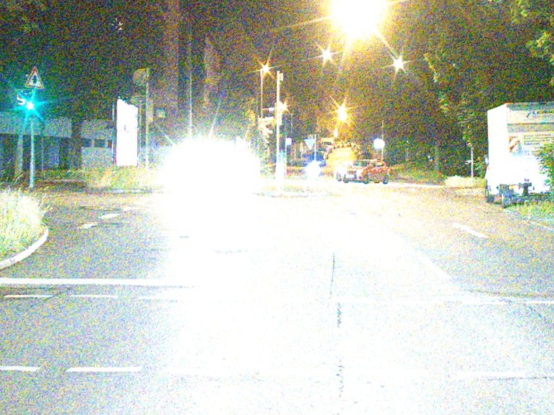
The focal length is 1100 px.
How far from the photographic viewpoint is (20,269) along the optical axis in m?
14.9

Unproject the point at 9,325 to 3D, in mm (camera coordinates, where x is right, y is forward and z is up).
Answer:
(-2369, 10067, -992)

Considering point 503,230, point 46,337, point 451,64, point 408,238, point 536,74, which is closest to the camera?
point 46,337

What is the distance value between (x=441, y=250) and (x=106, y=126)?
161ft

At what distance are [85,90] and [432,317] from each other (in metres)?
40.9

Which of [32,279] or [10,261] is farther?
[10,261]

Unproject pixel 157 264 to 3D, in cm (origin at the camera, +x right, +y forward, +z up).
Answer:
(-163, 1543, -75)

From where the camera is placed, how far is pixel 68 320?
10.3 meters

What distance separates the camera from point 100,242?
19.1 meters

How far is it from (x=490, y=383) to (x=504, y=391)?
0.32 meters

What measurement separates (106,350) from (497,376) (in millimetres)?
3060

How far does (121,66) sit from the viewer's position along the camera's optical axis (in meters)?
49.5

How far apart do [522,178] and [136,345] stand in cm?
2408

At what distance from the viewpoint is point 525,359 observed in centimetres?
832

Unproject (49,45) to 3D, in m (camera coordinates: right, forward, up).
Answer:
(-10.16, 49.94, 6.95)

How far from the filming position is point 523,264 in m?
15.9

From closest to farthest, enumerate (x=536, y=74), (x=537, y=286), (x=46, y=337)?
(x=46, y=337), (x=537, y=286), (x=536, y=74)

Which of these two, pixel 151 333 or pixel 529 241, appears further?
pixel 529 241

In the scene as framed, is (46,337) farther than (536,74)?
No

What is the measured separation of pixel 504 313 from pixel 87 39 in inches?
1589

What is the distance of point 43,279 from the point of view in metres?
13.6

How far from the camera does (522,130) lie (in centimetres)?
3154

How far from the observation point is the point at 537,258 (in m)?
17.0
